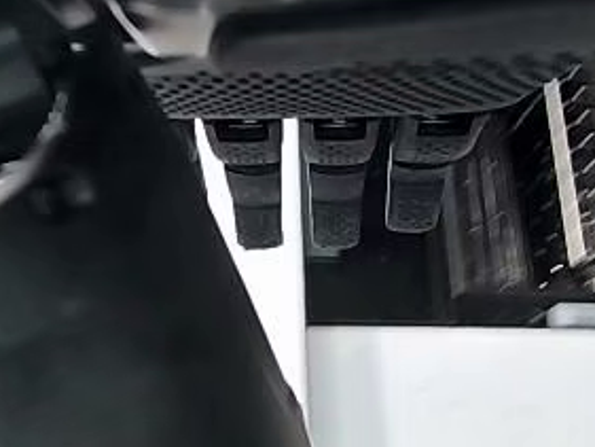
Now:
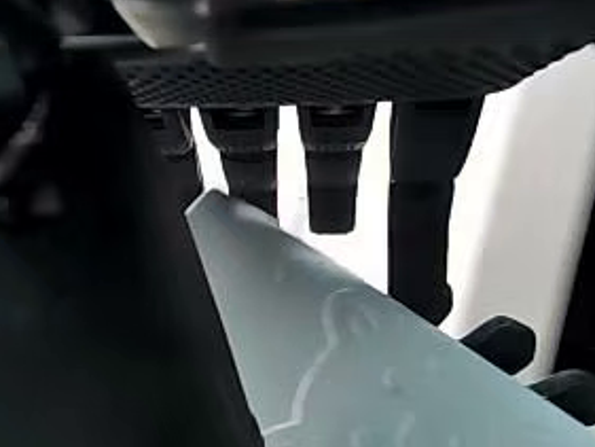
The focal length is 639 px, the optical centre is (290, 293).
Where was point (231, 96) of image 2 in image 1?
on the gripper
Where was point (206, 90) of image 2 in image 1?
on the gripper
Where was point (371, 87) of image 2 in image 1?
on the gripper
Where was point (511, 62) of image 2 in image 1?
on the gripper
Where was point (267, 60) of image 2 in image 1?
on the gripper
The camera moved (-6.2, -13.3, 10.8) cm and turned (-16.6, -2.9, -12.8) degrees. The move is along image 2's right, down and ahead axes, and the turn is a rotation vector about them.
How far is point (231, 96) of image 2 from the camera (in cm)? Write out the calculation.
Match in image 1: it moves with the camera, so can't triangulate
Depth by eye ~ 8.5 cm
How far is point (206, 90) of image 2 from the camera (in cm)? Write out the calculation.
Match in image 1: it moves with the camera, so can't triangulate
Depth by eye ~ 8.2 cm
